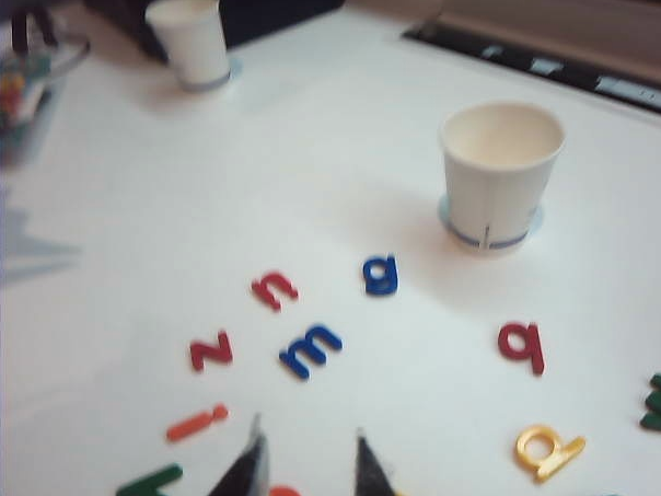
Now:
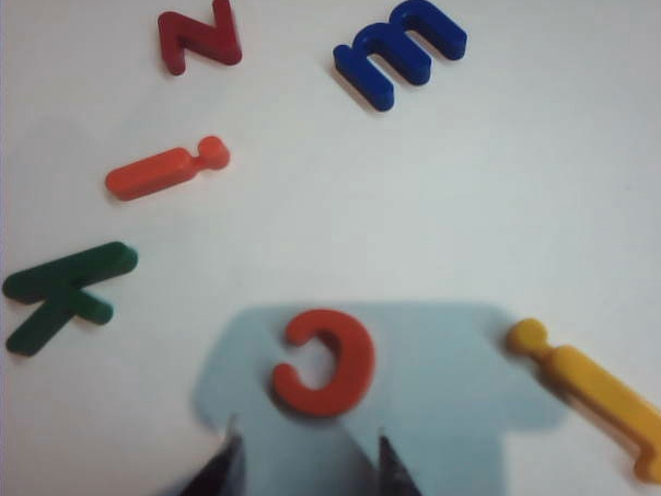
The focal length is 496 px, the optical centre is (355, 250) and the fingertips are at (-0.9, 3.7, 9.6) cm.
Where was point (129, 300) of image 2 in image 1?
[179, 494]
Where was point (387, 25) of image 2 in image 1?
[304, 338]
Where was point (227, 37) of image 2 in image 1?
[226, 352]
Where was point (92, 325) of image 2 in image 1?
out of view
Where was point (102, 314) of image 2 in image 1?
out of view
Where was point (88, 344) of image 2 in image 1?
out of view
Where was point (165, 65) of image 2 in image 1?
[193, 367]
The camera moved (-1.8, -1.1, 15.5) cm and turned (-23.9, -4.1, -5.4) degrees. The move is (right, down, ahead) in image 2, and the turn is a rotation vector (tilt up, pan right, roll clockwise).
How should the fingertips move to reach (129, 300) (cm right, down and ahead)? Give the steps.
Same point in image 1: (179, 494)
Lens distortion: small
Without the rotation = (179, 494) rotated by (23.9, 4.1, 5.4) degrees = (223, 254)
Shift in x = 223 − 129 = 94 px
Pixels from centre = 223 − 355 = -132 px
Depth = (focal length × move right − pixels from centre × move ahead) ÷ shift = (496 × (-1.8) − (-132) × 15.5) ÷ 94 = (-892.8 − (-2046)) ÷ 94 = 1153.2 ÷ 94 = 12.3 cm
Right of the camera = (x − centre x) × depth ÷ focal length = (129 − 355) × 12.3 ÷ 496 = -5.6 cm
Down from the camera = (y − centre y) × depth ÷ focal length = (300 − 250) × 12.3 ÷ 496 = 1.2 cm
Offset = (right, down, depth) − fingertips = (-5.6, 1.2, 12.3) − (-0.9, 3.7, 9.6) = (-4.7, -2.5, 2.7) cm
Would the fingertips close on that exact spot? no
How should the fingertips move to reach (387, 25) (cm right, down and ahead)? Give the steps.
Same point in image 1: (304, 338)
Lens distortion: small
Without the rotation = (304, 338) rotated by (23.9, 4.1, 5.4) degrees = (341, 124)
Shift in y = 124 − 25 = 99 px
Pixels from centre = 124 − 250 = -126 px
Depth = (focal length × move down − pixels from centre × move ahead) ÷ shift = (496 × (-1.1) − (-126) × 15.5) ÷ 99 = (-545.6 − (-1953)) ÷ 99 = 1407.4 ÷ 99 = 14.2 cm
Right of the camera = (x − centre x) × depth ÷ focal length = (387 − 355) × 14.2 ÷ 496 = 0.9 cm
Down from the camera = (y − centre y) × depth ÷ focal length = (25 − 250) × 14.2 ÷ 496 = -6.4 cm
Offset = (right, down, depth) − fingertips = (0.9, -6.4, 14.2) − (-0.9, 3.7, 9.6) = (1.8, -10.1, 4.6) cm
Would the fingertips close on that exact spot? no
